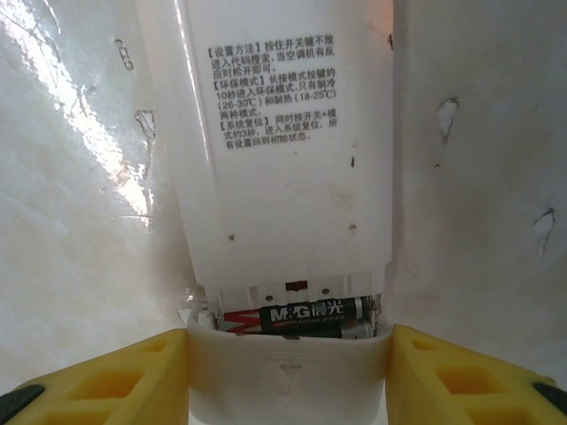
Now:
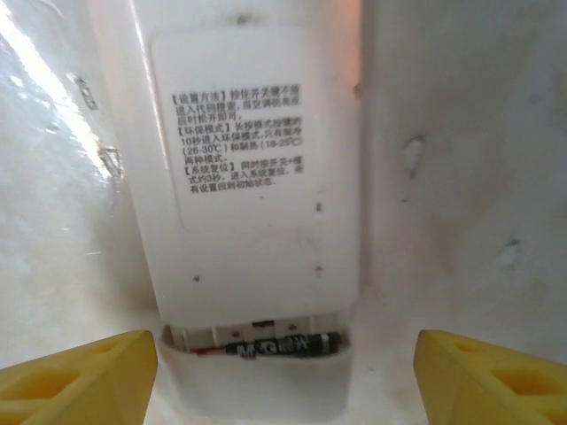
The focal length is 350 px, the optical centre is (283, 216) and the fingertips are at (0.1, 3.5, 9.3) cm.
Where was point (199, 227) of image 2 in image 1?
[234, 183]
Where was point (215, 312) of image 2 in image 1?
[249, 272]
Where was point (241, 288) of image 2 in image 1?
[275, 247]
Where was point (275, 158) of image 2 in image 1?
[309, 112]
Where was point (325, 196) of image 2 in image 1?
[359, 150]
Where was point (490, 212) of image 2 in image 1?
[525, 178]
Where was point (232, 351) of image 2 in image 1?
[266, 320]
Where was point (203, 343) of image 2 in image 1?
[237, 307]
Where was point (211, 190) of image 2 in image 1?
[246, 146]
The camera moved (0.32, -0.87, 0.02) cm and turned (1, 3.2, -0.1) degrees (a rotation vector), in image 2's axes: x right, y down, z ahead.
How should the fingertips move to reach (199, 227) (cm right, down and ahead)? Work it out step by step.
Match in image 1: (234, 183)
Lens distortion: small
With the camera's turn undone = (234, 183) rotated by (-1, -3.2, 0.1) degrees = (214, 189)
Disparity in y = 189 − 227 = -38 px
Pixels from centre = 189 − 216 = -27 px
Depth = (focal length × move down − pixels from centre × move ahead) / disparity = (350 × (-0.87) − (-27) × 0.02) / (-38) = (-304.5 − (-0.54)) / (-38) = -303.96 / (-38) = 8.0 cm
Right of the camera = (x − centre x) × depth / focal length = (199 − 283) × 8.0 / 350 = -1.9 cm
Down from the camera = (y − centre y) × depth / focal length = (227 − 216) × 8.0 / 350 = 0.3 cm
From the fingertips = (right, down, depth) − fingertips = (-1.9, 0.3, 8.0) − (0.1, 3.5, 9.3) = (-2.0, -3.2, -1.3) cm
Between the fingers? no
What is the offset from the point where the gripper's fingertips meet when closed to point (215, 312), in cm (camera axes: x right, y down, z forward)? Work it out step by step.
Match in image 1: (249, 272)
Lens distortion: small
With the camera's turn undone = (249, 272) rotated by (-1, -3.2, 0.1) degrees = (229, 279)
Disparity in y = 279 − 312 = -33 px
Pixels from centre = 279 − 216 = 63 px
Depth = (focal length × move down − pixels from centre × move ahead) / disparity = (350 × (-0.87) − 63 × 0.02) / (-33) = (-304.5 − 1.26) / (-33) = -305.76 / (-33) = 9.3 cm
Right of the camera = (x − centre x) × depth / focal length = (215 − 283) × 9.3 / 350 = -1.8 cm
Down from the camera = (y − centre y) × depth / focal length = (312 − 216) × 9.3 / 350 = 2.6 cm
From the fingertips = (right, down, depth) − fingertips = (-1.8, 2.6, 9.3) − (0.1, 3.5, 9.3) = (-1.9, -0.9, 0.0) cm
Between the fingers? yes
